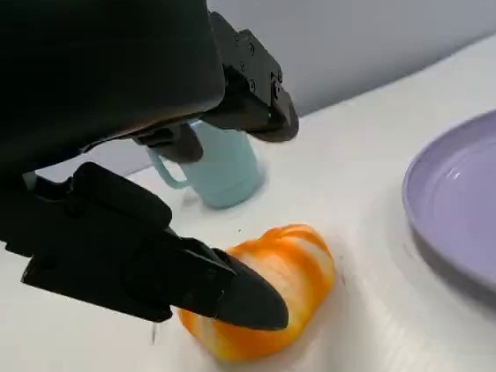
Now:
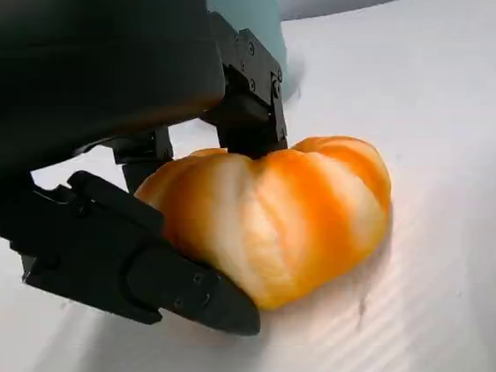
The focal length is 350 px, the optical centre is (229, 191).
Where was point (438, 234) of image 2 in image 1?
[372, 234]
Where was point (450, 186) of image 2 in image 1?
[372, 209]
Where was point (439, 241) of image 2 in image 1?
[374, 237]
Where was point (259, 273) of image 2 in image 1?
[287, 261]
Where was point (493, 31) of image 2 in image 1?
[374, 121]
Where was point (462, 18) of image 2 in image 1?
[355, 115]
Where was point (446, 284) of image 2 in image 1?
[382, 255]
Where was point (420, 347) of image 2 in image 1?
[378, 287]
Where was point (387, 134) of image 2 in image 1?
[330, 189]
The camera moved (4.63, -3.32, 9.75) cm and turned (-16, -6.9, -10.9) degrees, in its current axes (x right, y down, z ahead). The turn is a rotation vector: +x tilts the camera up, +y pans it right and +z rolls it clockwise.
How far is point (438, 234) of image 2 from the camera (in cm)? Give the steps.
In image 1: (372, 234)
Lens distortion: small
Without the rotation = (372, 234) rotated by (16, 6.9, 10.9) degrees = (421, 168)
Parallax in y = 168 - 234 = -66 px
Pixels from centre = 168 - 191 = -23 px
Depth = (focal length · move down - pixels from centre · move ahead) / parallax = (350 · (-3.32) - (-23) · 9.75) / (-66) = (-1162 - (-224.25)) / (-66) = -937.75 / (-66) = 14.2 cm
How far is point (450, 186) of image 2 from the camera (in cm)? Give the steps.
In image 1: (372, 209)
Lens distortion: small
Without the rotation = (372, 209) rotated by (16, 6.9, 10.9) degrees = (430, 142)
Parallax in y = 142 - 186 = -44 px
Pixels from centre = 142 - 191 = -49 px
Depth = (focal length · move down - pixels from centre · move ahead) / parallax = (350 · (-3.32) - (-49) · 9.75) / (-44) = (-1162 - (-477.75)) / (-44) = -684.25 / (-44) = 15.6 cm
